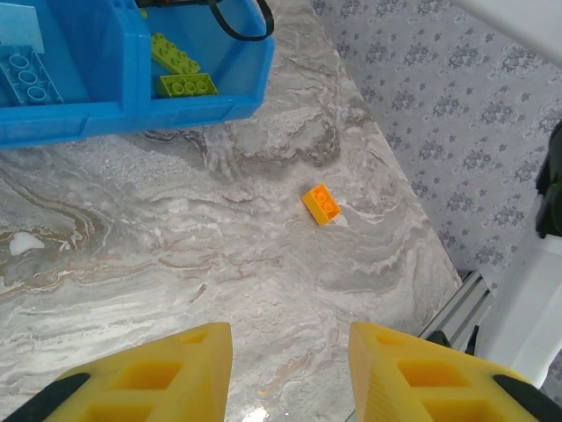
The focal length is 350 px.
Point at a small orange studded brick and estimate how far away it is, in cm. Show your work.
Position in the image: (321, 204)
Edges: (311, 189), (331, 220)
Span in the image = sqrt((331 - 311)^2 + (220 - 189)^2) = 37 px
Actual span ≈ 5.0 cm
Depth = focal length * actual span / span in the image = 350 * 5.0 / 37 = 47.3 cm
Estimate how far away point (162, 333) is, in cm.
30.3
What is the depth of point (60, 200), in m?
0.295
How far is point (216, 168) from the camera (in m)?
0.404
